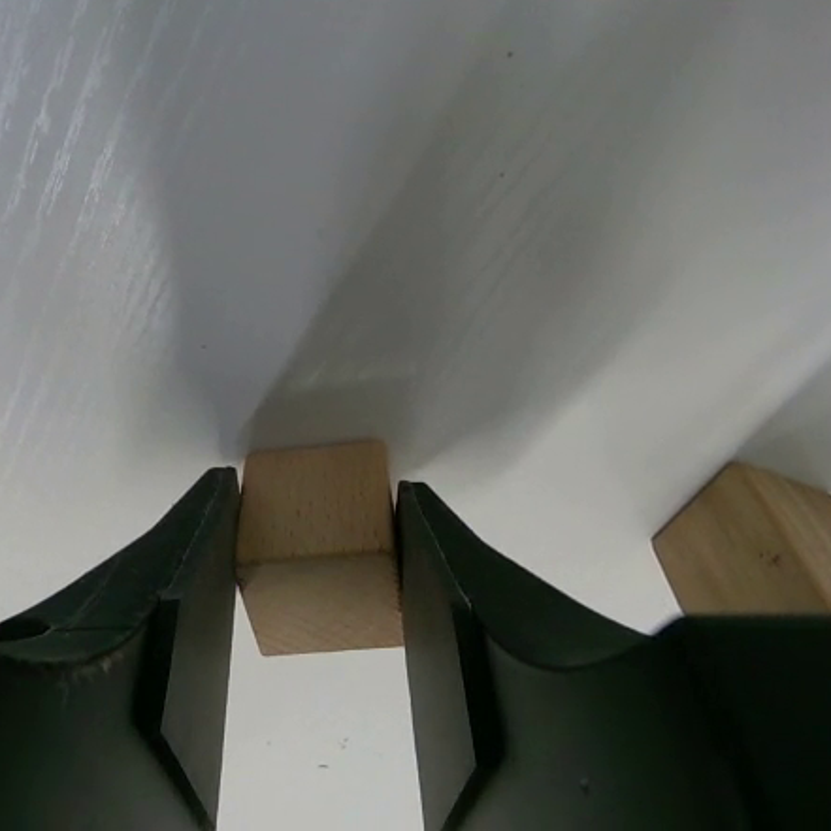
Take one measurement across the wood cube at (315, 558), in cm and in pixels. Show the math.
Real span ≈ 4.1 cm
Edges: (306, 446), (324, 651)
Span in the image = √((324 − 306)² + (651 − 446)²) = 206 px
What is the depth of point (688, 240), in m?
0.126
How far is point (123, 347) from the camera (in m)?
0.137
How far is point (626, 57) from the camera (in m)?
0.108
